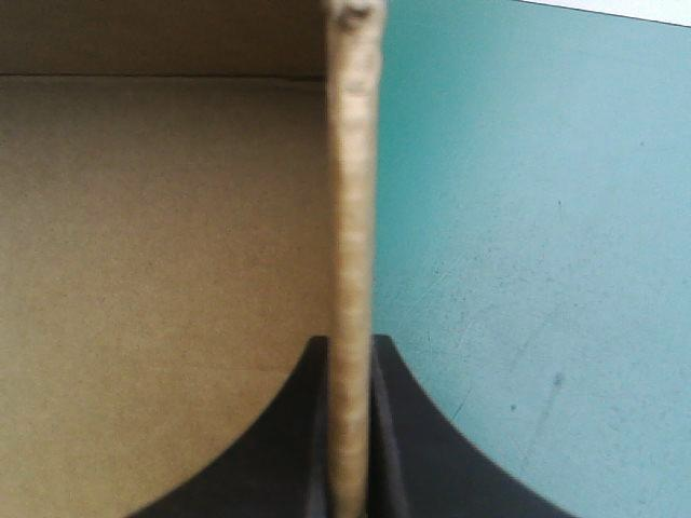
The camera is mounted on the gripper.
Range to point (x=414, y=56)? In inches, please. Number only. 21.5
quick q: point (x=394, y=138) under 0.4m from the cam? No
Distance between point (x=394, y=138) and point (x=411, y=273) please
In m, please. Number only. 0.139
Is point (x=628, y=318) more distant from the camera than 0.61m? No
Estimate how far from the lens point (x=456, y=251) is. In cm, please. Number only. 44.6
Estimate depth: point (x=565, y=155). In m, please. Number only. 0.464
